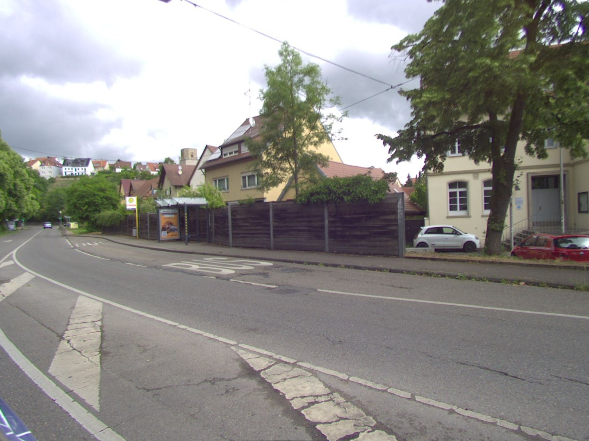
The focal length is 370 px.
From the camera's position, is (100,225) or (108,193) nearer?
(100,225)

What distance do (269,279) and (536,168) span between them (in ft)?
64.7

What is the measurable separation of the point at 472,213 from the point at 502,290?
678 inches

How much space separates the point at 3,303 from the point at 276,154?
35.1 ft

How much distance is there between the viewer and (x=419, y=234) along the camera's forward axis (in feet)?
71.2

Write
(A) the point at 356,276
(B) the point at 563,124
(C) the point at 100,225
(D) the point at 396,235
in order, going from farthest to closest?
(C) the point at 100,225 → (B) the point at 563,124 → (D) the point at 396,235 → (A) the point at 356,276

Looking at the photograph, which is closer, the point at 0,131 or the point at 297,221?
the point at 297,221

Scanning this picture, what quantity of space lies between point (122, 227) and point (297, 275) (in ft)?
105

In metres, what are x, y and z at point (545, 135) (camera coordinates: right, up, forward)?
(10.05, 3.32, 14.97)

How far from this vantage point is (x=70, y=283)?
954cm

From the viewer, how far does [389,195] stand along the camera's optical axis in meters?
12.2

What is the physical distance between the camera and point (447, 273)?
8913 mm

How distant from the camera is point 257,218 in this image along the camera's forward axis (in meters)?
16.6

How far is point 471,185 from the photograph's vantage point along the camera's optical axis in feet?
75.3

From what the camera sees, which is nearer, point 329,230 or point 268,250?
point 329,230

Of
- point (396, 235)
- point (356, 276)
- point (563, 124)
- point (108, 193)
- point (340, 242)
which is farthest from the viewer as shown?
point (108, 193)

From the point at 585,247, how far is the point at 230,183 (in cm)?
2723

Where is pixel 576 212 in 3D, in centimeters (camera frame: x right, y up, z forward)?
(1596, 44, 2124)

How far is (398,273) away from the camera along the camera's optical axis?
9714 millimetres

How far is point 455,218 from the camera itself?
2330 cm

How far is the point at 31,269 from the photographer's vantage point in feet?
41.8

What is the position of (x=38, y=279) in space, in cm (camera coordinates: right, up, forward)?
(-733, -164, 1033)

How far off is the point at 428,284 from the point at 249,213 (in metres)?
10.3
